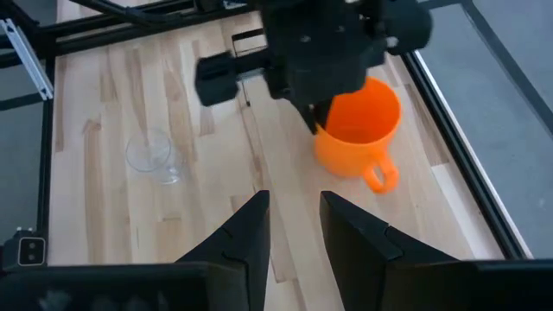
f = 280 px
<question>L/R offset to the orange mug from the tips in centimeters?</question>
<answer>Centering the tool tip on the orange mug calls for a sideways translation of 10.1 centimeters right.</answer>
